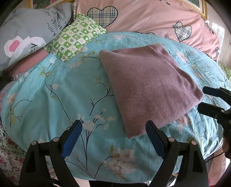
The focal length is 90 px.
> Tell me which of the folded mauve knit garment at (150, 89) and the green checked pillow at (75, 37) sits nearer to the lens.
the folded mauve knit garment
> What's the depth of the turquoise floral bedspread at (61, 92) in this frame? Use mm.
227 millimetres
> depth of the point at (116, 137)
Use mm.
157 millimetres
> Which one is less deep in the scene, the point at (104, 97) or the point at (122, 150)?
the point at (122, 150)
> How far does the point at (58, 42) lie from the point of view of this shot? Use mm.
346 millimetres
> Along the camera's optical axis, how much farther is the point at (130, 131) than the point at (61, 141)? Use mm.
74 millimetres
> Give me the depth of the point at (82, 85). Use mm.
244 millimetres
